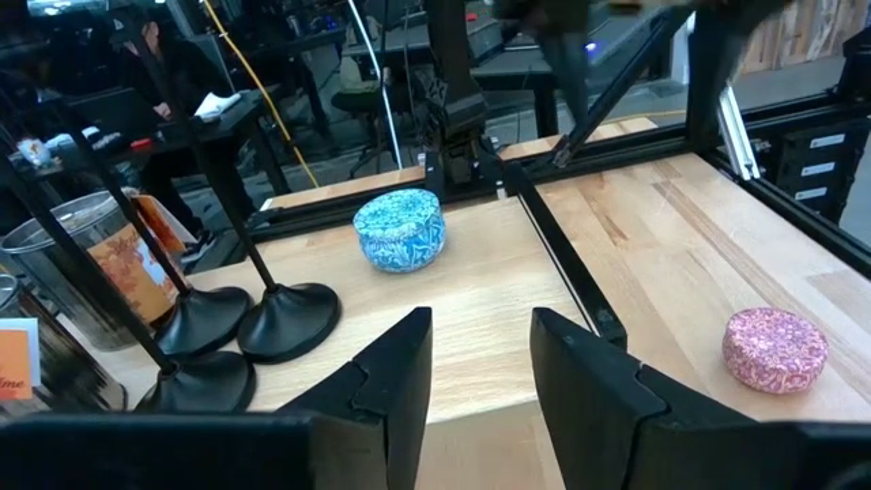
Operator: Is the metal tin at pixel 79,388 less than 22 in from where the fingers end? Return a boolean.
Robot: true
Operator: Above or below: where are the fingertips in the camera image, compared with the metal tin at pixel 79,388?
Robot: above
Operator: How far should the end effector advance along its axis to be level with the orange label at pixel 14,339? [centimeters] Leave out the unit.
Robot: 6.4
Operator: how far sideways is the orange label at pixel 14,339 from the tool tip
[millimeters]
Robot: 191 left
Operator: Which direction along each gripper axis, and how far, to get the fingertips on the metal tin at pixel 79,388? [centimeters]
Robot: 20.4 left; 9.4 down; 9.7 forward
